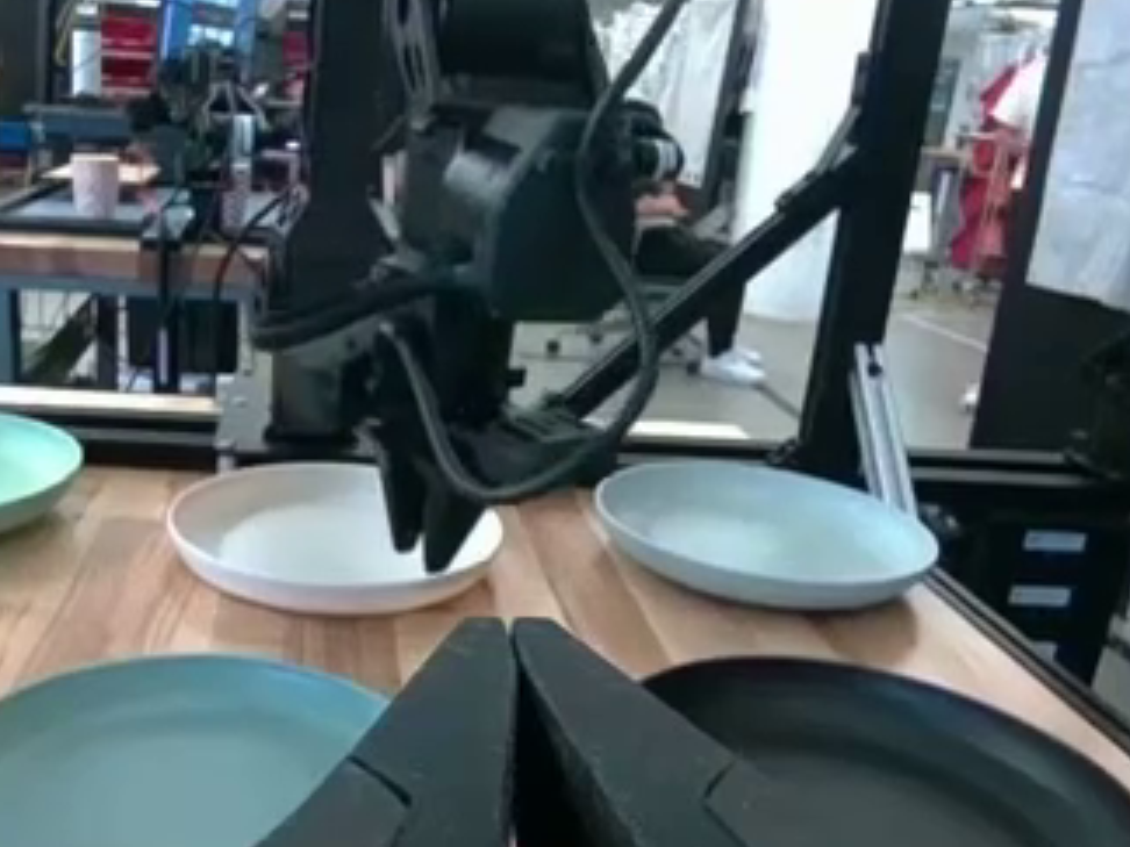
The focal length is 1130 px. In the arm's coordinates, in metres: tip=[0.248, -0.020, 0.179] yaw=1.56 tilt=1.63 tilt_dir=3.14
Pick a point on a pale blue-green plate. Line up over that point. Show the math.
Pale blue-green plate: pixel (116, 779)
Going straight down, the gripper lands: below the image
Gap right in the image: about -0.113 m
Gap up in the image: about 0.272 m
Image right, in the arm's axes = (cos(yaw), sin(yaw)) = (cos(1.56), sin(1.56)) = (0.011, 1.000)
Image up, in the arm's axes = (-sin(yaw), cos(yaw)) = (-1.000, 0.011)
Move = gap right * image right + gap up * image up = -0.113 * (0.011, 1.000) + 0.272 * (-1.000, 0.011) = (-0.273, -0.110) m
Target = tip + move = (0.248, -0.020) + (-0.273, -0.110) = (-0.025, -0.130) m
Distance to move = sqrt((-0.273)^2 + (-0.110)^2) = 0.294 m
Lined up to begin with (within 0.02 m)? 0.294 >= 0.02, so no
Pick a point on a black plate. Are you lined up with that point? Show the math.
Black plate: pixel (939, 806)
Going straight down, the gripper lands: below the image
Gap right in the image: about 0.201 m
Gap up in the image: about 0.282 m
Image right, in the arm's axes = (cos(yaw), sin(yaw)) = (cos(1.56), sin(1.56)) = (0.011, 1.000)
Image up, in the arm's axes = (-sin(yaw), cos(yaw)) = (-1.000, 0.011)
Move = gap right * image right + gap up * image up = 0.201 * (0.011, 1.000) + 0.282 * (-1.000, 0.011) = (-0.280, 0.204) m
Target = tip + move = (0.248, -0.020) + (-0.280, 0.204) = (-0.032, 0.184) m
Distance to move = sqrt((-0.280)^2 + 0.204^2) = 0.346 m
Lined up (within 0.02 m)? 0.346 >= 0.02, so no
